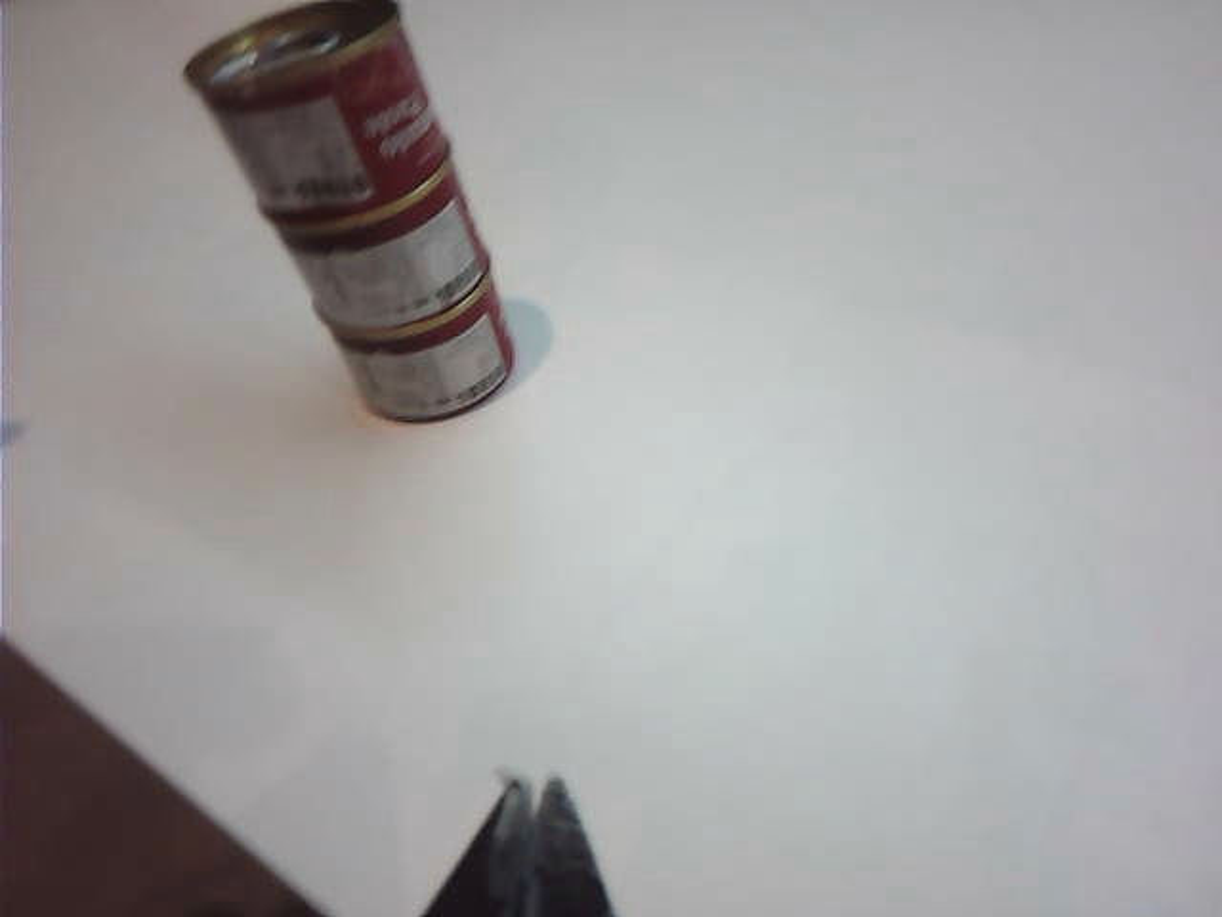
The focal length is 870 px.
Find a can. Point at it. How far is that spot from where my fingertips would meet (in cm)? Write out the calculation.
Where the fingertips would meet: pixel (540, 794), depth ≈ 9.6 cm
Can: pixel (316, 96), depth ≈ 19.8 cm
Forward = object depth - fingertip depth = 19.8 - 9.6 = 10.2 cm
Right of the fingertips ≈ -6.0 cm
Down from the fingertips ≈ -11.9 cm
Distance = sqrt(forward^2 + right^2 + down^2) = sqrt(10.2^2 + (-6.0)^2 + (-11.9)^2) = 16.8 cm
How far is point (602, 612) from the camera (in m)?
0.215
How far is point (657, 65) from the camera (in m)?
0.432
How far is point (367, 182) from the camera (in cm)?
21.4
